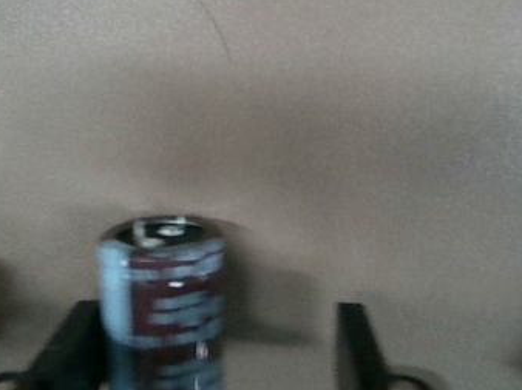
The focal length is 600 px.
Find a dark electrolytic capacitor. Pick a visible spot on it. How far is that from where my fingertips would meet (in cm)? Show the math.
Where the fingertips would meet: pixel (219, 351), depth ≈ 16.4 cm
Dark electrolytic capacitor: pixel (161, 261), depth ≈ 13.3 cm
Ahead = object depth − fingertip depth = 13.3 − 16.4 = -3.1 cm
Right of the fingertips ≈ -1.1 cm
Down from the fingertips ≈ -3.2 cm
Distance = √(ahead² + right² + down²) = √((-3.1)² + (-1.1)² + (-3.2)²) = 4.6 cm
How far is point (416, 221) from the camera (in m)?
0.163
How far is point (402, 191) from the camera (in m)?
0.162
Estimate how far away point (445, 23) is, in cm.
15.5
